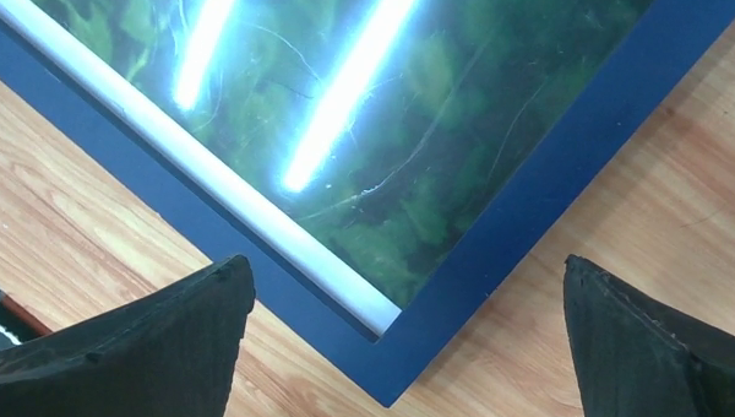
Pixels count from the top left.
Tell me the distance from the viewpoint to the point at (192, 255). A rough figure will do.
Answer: Around 250 mm.
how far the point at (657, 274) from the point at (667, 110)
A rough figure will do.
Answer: Around 56 mm.
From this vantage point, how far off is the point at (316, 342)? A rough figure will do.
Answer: Around 215 mm.
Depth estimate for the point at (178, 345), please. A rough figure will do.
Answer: Around 111 mm.
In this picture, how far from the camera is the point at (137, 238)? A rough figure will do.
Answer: Around 260 mm.
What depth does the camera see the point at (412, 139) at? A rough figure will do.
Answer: Around 187 mm.
